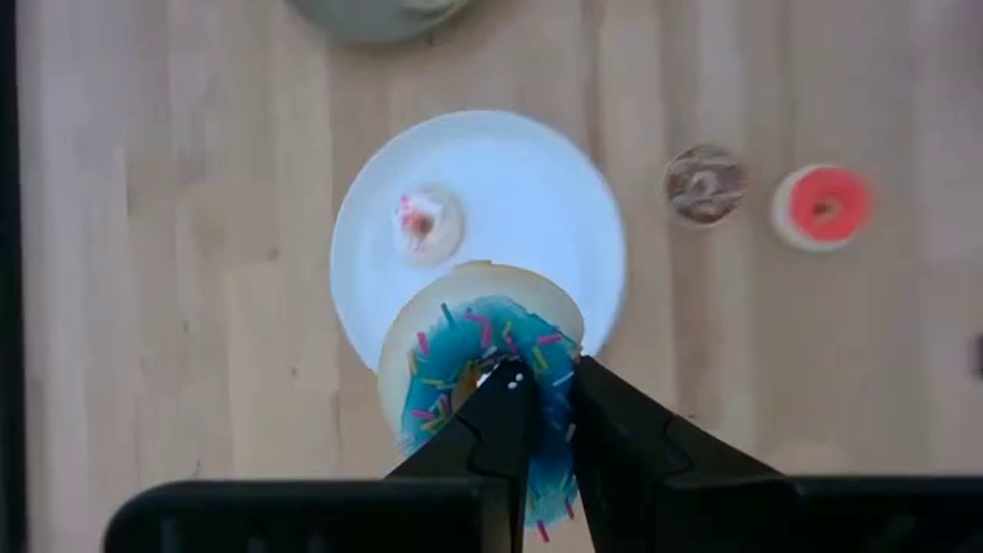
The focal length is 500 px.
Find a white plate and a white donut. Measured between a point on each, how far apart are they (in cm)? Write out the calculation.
White plate: pixel (527, 183), depth ≈ 32.9 cm
White donut: pixel (427, 217), depth ≈ 33.3 cm
Offset in the image plane ≈ 7.0 cm
Depth offset = 33.3 - 32.9 = 0.4 cm
Total distance = √(offset in the image plane² + depth offset²) = √(7.0² + 0.4²) = 7.0 cm
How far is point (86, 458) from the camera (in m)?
0.412
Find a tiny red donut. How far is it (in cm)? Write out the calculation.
Pixel: (831, 192)
Edge pixels: (791, 204), (870, 204)
Apparent size = 870 - 791 = 79 px
Physical size ≈ 4.2 cm
Depth = focal length · physical size / apparent size = 500 · 4.2 / 79 = 26.6 cm
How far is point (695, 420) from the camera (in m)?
0.315
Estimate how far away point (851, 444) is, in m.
0.297
